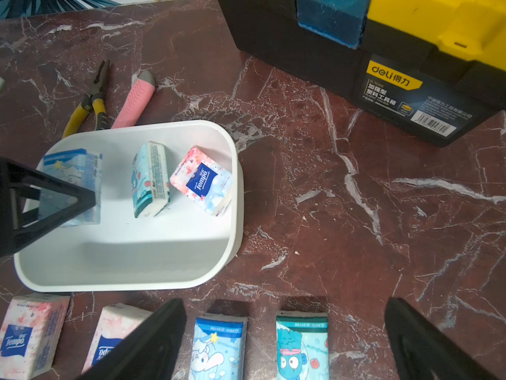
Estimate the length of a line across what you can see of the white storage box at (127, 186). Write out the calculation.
True size ≈ 16.7 cm
Opposite edges: (126, 128), (130, 289)
Size in the image = sqrt((130 - 126)^2 + (289 - 128)^2) = 161 px
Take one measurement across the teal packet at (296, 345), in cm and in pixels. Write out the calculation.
True size ≈ 5.0 cm
Opposite edges: (277, 345), (328, 345)
Size in the image = 328 - 277 = 51 px
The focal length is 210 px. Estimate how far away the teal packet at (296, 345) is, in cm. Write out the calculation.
Distance from the camera = focal length * true size / size in the image = 210 * 5.0 / 51 = 20.6 cm
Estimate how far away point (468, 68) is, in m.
0.158
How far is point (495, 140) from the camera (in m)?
0.264
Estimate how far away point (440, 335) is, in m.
0.070
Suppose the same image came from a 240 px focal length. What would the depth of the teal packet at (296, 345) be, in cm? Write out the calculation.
Distance from the camera = focal length * true size / size in the image = 240 * 5.0 / 51 = 23.5 cm
